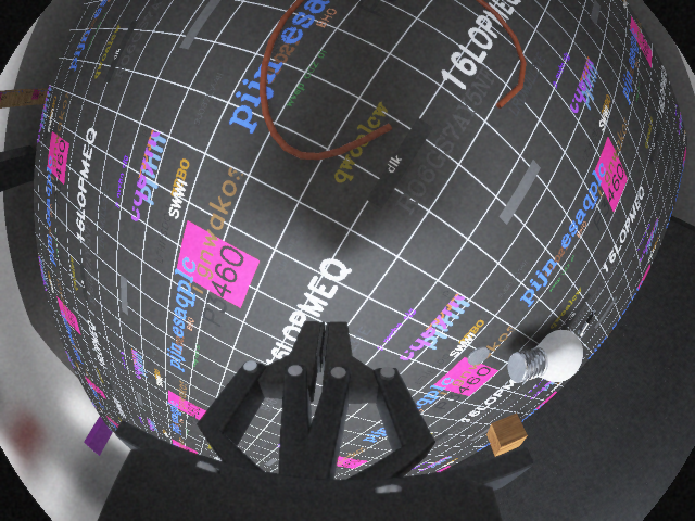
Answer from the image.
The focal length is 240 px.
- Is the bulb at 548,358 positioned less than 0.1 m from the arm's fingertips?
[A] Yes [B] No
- [B]
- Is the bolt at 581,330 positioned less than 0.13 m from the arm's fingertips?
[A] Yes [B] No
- [B]
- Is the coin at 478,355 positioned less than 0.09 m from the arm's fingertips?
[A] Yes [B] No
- [B]
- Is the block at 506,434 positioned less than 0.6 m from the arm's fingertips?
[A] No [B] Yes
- [B]
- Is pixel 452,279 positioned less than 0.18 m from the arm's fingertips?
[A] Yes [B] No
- [A]
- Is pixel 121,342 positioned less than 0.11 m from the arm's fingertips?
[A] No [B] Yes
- [A]
